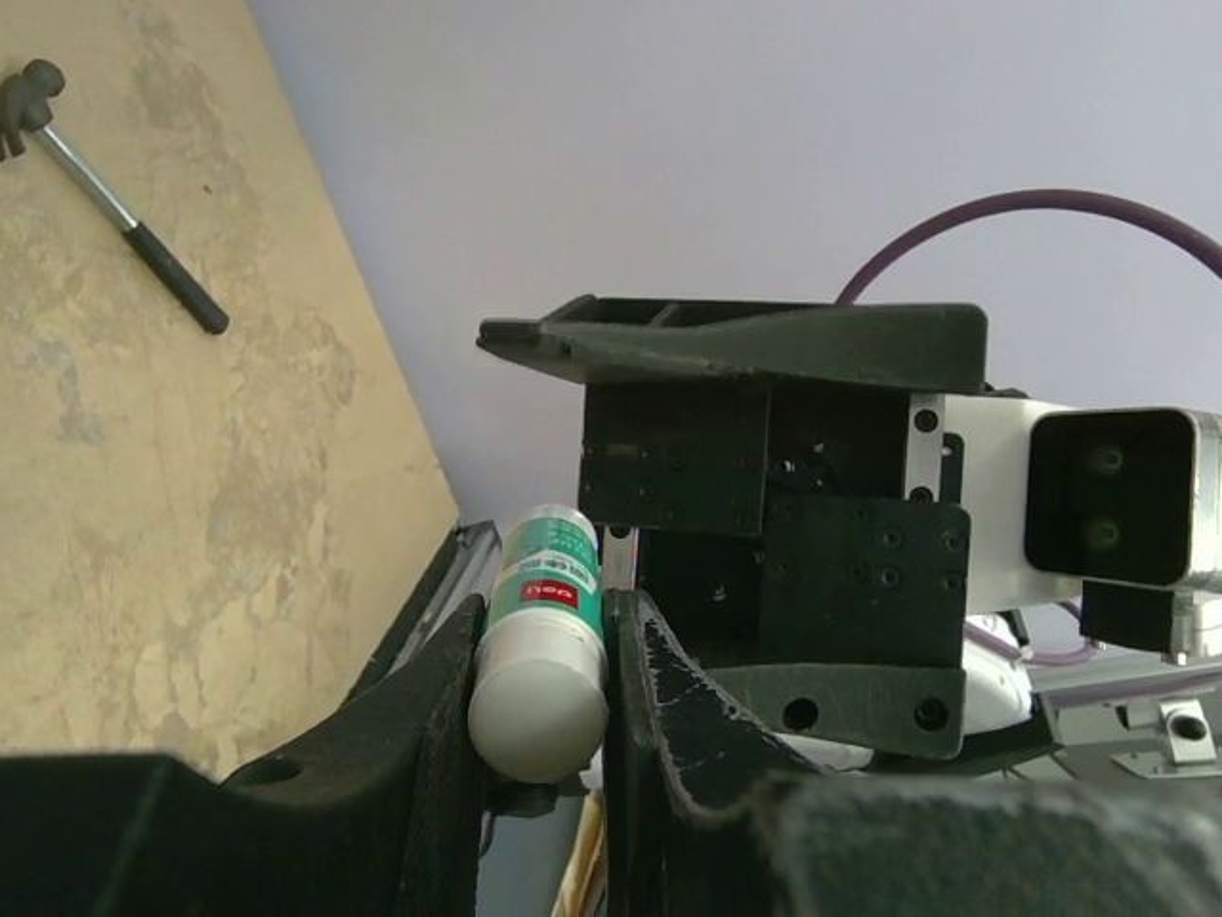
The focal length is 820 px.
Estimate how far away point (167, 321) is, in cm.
49.0
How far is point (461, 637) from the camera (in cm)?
11.9
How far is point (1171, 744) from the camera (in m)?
0.792
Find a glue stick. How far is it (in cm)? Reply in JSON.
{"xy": [541, 711], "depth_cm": 9.5}
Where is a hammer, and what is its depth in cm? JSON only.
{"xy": [23, 113], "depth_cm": 40.7}
